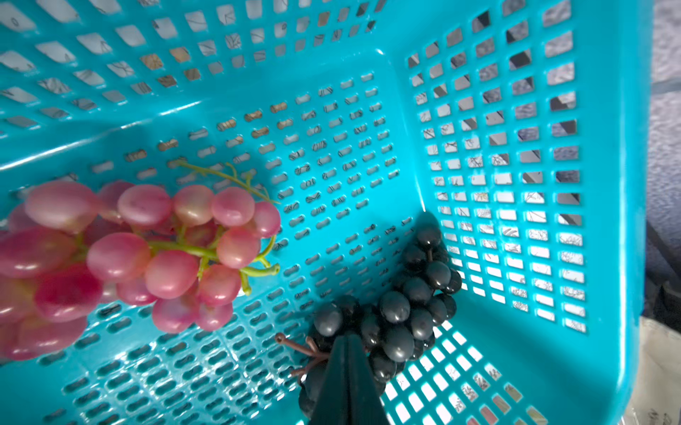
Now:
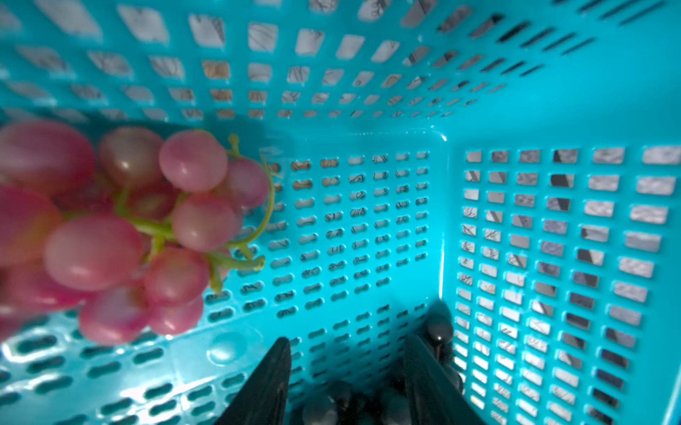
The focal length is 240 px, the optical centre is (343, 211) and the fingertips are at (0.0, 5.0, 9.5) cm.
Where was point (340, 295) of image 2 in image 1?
[324, 223]
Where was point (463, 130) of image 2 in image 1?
[395, 38]
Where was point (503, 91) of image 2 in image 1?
out of view
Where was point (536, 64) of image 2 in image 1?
out of view
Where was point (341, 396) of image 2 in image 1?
[346, 306]
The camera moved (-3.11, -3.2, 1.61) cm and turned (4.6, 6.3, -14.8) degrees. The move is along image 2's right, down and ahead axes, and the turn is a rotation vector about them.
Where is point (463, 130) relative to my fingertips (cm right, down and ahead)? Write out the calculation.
In image 1: (395, 38)
Lens distortion: small
Corrected for the turn = (395, 38) rotated by (-4.6, -6.3, 14.8) degrees = (403, 83)
Parallax in x = 403 - 463 = -60 px
Pixels from centre = 403 - 343 = 60 px
Depth = (focal length * move right - pixels from centre * move ahead) / parallax = (240 * (-3.11) - 60 * 1.61) / (-60) = (-746.4 - 96.6) / (-60) = -843 / (-60) = 14.1 cm
Right of the camera ~ 7.0 cm
Down from the camera ~ -4.5 cm
From the fingertips = (right, down, depth) - fingertips = (7.0, -4.5, 14.1) - (0.0, 5.0, 9.5) = (7.0, -9.5, 4.6) cm
Between the fingers? no
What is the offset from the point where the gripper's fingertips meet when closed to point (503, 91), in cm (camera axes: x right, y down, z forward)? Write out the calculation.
In image 1: out of view, so can't triangulate
Estimated depth ~ 10.5 cm
Right of the camera ~ 7.0 cm
Down from the camera ~ -4.9 cm
From the fingertips = (right, down, depth) - fingertips = (7.0, -4.9, 10.5) - (0.0, 5.0, 9.5) = (7.0, -9.9, 1.0) cm
Between the fingers? no
